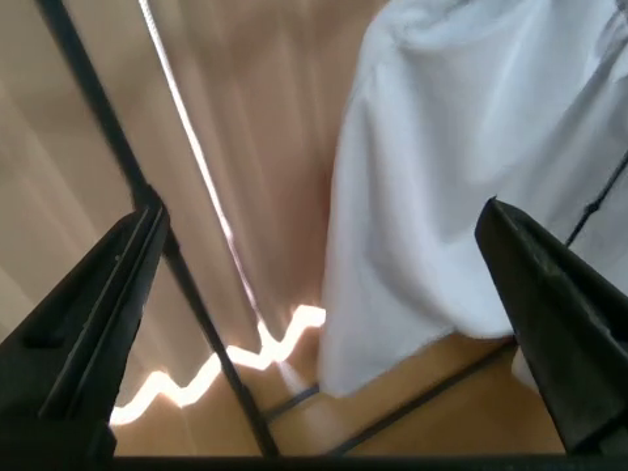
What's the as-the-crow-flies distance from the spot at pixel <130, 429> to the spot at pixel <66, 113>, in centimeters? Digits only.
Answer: 79.6
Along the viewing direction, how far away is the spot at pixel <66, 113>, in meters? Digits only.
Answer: 0.543
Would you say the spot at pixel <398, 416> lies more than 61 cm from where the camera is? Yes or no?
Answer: yes
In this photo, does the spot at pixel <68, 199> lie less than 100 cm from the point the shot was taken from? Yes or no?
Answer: yes
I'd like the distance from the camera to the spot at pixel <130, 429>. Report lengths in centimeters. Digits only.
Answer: 100.5
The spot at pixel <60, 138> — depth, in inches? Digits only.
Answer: 22.0
